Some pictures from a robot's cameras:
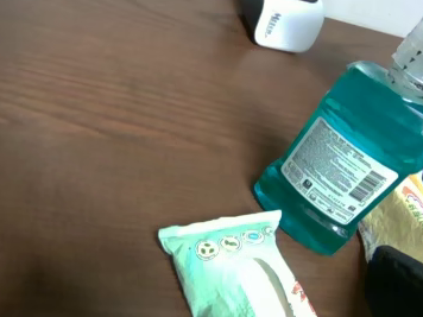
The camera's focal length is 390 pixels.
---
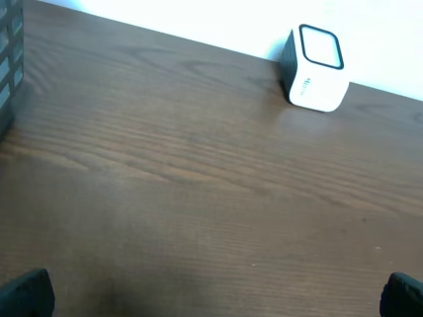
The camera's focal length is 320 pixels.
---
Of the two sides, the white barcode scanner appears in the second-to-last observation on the right.
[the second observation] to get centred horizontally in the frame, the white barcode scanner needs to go left.
